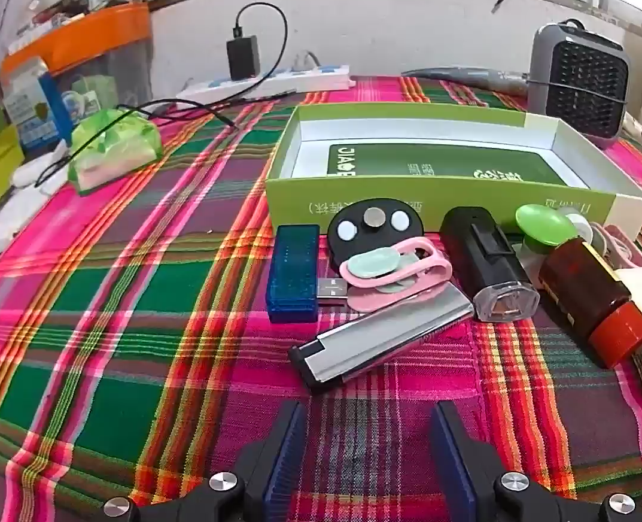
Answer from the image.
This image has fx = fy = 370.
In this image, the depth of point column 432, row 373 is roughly 13.0 centimeters.
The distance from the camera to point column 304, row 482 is 10.3 centimeters.
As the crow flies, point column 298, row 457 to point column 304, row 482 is 1.1 centimeters.
